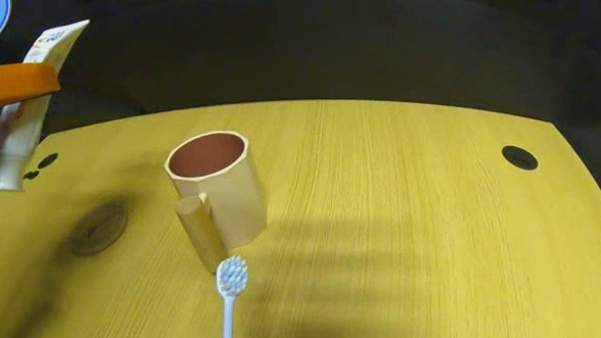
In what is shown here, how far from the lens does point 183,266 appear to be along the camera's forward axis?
0.303m

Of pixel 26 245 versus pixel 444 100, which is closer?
pixel 26 245

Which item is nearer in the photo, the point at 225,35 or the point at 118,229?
the point at 118,229

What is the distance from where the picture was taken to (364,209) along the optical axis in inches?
13.48

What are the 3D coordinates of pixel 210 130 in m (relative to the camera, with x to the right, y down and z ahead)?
(-0.145, -0.077, 0.532)

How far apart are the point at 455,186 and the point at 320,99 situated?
286 millimetres

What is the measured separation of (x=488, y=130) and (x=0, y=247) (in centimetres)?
82.0

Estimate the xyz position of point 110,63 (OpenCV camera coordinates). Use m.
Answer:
(-0.306, -0.232, 0.485)

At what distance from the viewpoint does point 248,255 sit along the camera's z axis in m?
0.306

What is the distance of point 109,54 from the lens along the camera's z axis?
464 mm

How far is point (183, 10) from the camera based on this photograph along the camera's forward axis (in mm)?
403

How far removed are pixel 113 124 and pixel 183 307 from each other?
55.8 cm

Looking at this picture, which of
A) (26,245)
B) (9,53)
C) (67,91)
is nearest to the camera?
(26,245)

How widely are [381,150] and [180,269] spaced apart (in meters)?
0.298

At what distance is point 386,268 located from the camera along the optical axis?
0.279 m

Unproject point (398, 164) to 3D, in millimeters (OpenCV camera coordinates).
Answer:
(122, -11, 402)

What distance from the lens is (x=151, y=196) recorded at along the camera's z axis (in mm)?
405

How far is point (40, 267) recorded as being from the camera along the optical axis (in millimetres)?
316

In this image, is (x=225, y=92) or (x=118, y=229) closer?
(x=118, y=229)

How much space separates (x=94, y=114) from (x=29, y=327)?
1.730 ft

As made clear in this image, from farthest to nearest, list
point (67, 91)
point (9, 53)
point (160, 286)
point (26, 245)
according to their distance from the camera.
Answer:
point (67, 91)
point (9, 53)
point (26, 245)
point (160, 286)

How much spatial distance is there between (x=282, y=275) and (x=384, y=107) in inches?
14.46

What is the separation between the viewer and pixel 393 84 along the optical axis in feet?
1.627
